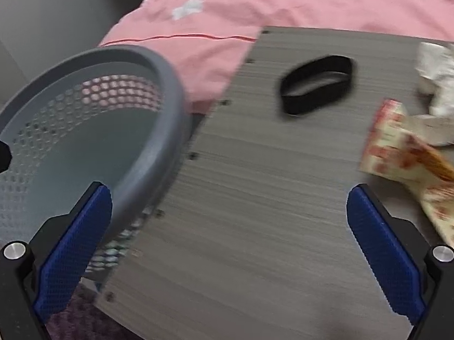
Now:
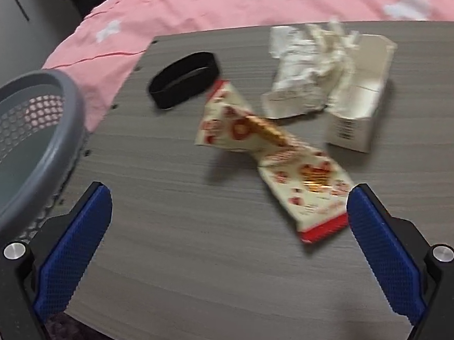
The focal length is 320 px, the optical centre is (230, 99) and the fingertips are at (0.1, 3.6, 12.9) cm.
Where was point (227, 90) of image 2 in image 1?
[399, 113]
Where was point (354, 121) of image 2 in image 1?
out of view
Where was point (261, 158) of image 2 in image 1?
[422, 190]
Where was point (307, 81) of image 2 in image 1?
out of view
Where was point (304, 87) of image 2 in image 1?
out of view
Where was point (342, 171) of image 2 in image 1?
out of view
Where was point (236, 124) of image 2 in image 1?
[408, 153]
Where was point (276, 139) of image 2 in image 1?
[445, 173]
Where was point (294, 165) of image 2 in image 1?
out of view
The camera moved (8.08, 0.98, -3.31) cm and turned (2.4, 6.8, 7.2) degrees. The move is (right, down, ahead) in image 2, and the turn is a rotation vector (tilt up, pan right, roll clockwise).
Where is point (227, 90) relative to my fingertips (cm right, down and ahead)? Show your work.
Match in image 1: (399, 113)
Lens distortion: too large to triangulate
Depth ~ 21.1 cm
Right of the camera = (x - centre x) * depth / focal length = (227 - 230) * 21.1 / 320 = -0.2 cm
Down from the camera = (y - centre y) * depth / focal length = (90 - 99) * 21.1 / 320 = -0.6 cm
From the fingertips = (right, down, depth) - fingertips = (-0.2, -0.6, 21.1) - (0.1, 3.6, 12.9) = (-0.3, -4.2, 8.2) cm
Is that point where the fingertips would close? no
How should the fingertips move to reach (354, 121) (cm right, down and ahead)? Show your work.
Match in image 1: out of view, so can't triangulate
Depth ~ 17.8 cm
Right of the camera ~ 7.3 cm
Down from the camera ~ 1.3 cm
From the fingertips = (right, down, depth) - fingertips = (7.3, 1.3, 17.8) - (0.1, 3.6, 12.9) = (7.2, -2.3, 4.9) cm
Is that point where the fingertips would close? no
